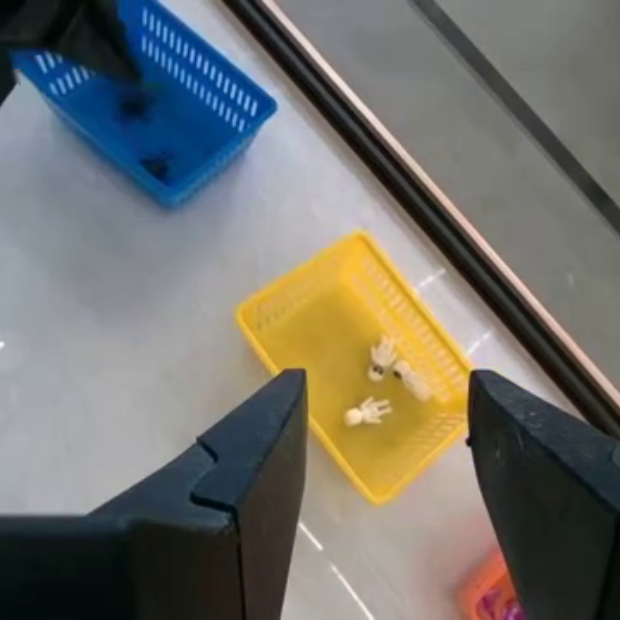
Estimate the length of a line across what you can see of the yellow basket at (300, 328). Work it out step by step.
Real span ≈ 15.4 cm
Edges: (297, 268), (437, 458)
Span in the image = √((437 - 297)² + (458 - 268)²) = 236 px
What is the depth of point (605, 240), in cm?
165.8
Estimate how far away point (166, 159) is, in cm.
43.4
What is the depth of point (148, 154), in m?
0.432
